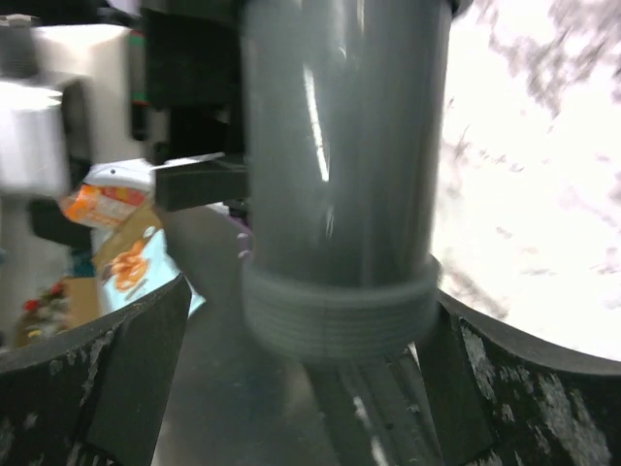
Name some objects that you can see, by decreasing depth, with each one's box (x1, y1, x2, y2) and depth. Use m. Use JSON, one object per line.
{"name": "brown cardboard box", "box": [64, 278, 103, 328], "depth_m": 1.870}
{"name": "light blue snack package", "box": [93, 205, 205, 315], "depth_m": 0.762}

